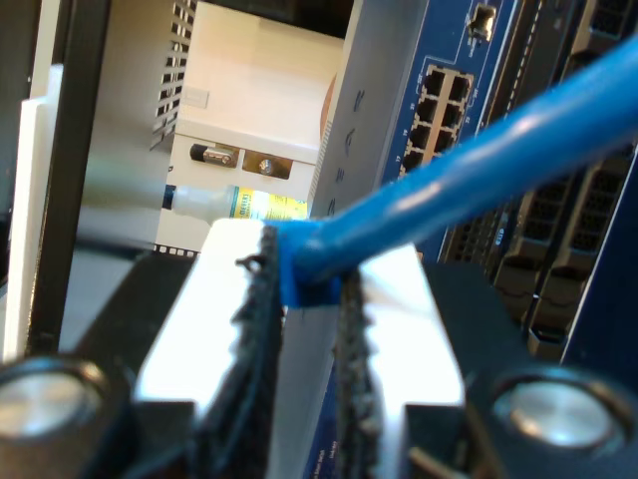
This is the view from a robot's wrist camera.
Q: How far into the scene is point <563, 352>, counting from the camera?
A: 35.6 centimeters.
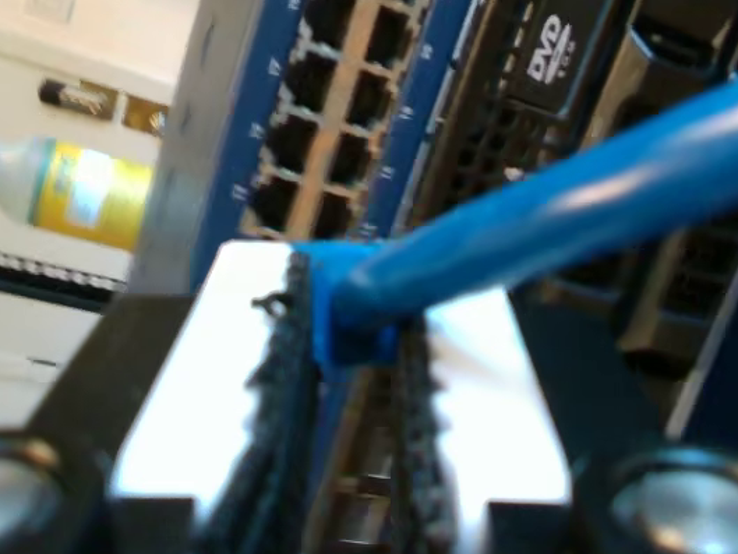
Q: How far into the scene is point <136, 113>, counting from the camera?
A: 288.7 centimeters.
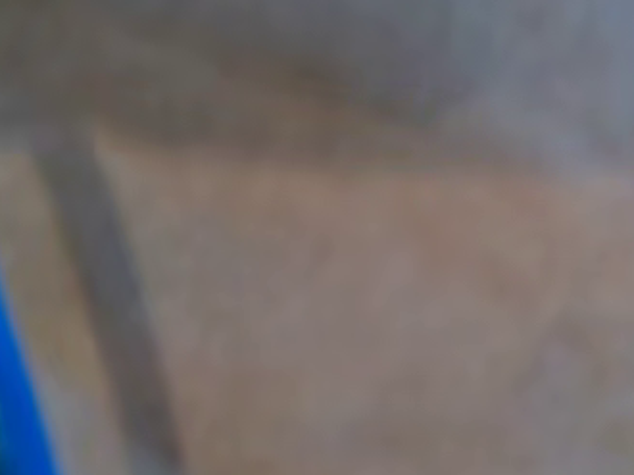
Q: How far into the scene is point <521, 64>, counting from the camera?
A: 17.8 centimeters.
